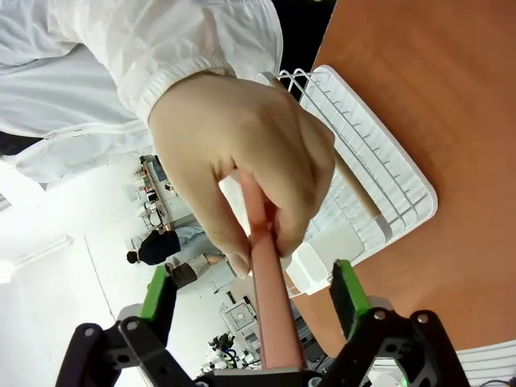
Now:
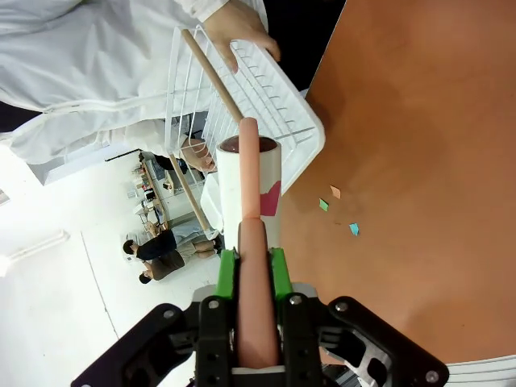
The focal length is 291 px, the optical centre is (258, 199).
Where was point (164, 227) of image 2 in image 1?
[168, 228]
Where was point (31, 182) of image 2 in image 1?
[33, 188]
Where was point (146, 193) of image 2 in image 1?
[148, 195]
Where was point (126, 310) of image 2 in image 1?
hidden
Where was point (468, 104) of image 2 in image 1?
[465, 86]
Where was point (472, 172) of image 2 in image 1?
[473, 154]
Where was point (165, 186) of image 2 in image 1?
[167, 187]
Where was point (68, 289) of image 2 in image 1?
[73, 293]
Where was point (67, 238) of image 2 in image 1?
[70, 242]
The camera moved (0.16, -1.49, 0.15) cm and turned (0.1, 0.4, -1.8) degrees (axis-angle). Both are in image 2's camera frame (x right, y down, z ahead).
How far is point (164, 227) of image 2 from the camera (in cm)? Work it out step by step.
In image 1: (168, 228)
Lens distortion: small
With the camera's turn undone = (168, 228) rotated by (-0.1, -0.4, 1.8) degrees = (165, 226)
Disparity in x = 165 - 164 = 1 px, too small to triangulate
Depth ≈ 448.6 cm
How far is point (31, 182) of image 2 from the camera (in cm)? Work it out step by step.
In image 1: (33, 188)
Lens distortion: too large to triangulate
Depth ≈ 342.9 cm
